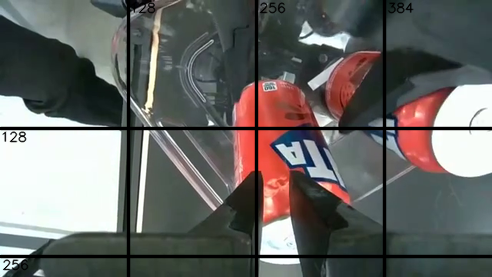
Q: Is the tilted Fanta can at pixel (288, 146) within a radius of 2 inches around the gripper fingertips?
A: yes
